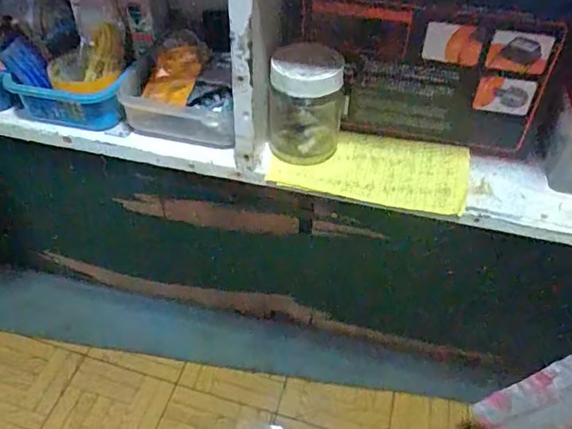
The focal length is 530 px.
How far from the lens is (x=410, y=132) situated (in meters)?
0.573

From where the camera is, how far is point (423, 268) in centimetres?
105.6

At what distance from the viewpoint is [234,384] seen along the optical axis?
1.062 m

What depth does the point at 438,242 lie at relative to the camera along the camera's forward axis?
1029 mm

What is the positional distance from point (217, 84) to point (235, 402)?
0.685 m

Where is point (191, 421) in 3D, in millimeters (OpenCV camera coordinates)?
(-181, 396, 1006)

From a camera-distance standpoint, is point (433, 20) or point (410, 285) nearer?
point (433, 20)

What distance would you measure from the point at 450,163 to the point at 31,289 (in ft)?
3.427

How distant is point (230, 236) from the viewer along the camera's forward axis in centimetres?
104.5

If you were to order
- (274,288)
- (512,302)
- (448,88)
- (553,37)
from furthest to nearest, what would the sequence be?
(274,288)
(512,302)
(448,88)
(553,37)

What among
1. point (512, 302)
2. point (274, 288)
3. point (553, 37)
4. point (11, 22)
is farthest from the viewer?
point (274, 288)

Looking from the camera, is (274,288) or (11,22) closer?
(11,22)

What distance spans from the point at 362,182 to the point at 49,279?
945mm

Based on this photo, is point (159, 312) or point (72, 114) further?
point (159, 312)

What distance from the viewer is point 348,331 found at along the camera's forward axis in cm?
111.4

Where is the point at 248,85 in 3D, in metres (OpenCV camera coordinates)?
(-0.034, -0.116, 0.475)

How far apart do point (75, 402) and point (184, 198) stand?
471mm

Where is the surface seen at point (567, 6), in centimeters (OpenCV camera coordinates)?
(23.9, -17.6, 44.5)

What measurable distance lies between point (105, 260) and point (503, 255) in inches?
32.77

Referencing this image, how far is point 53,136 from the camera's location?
59.0 cm

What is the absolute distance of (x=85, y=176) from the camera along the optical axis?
1.004 meters

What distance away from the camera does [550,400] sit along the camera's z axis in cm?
72.5

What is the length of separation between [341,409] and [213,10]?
754mm
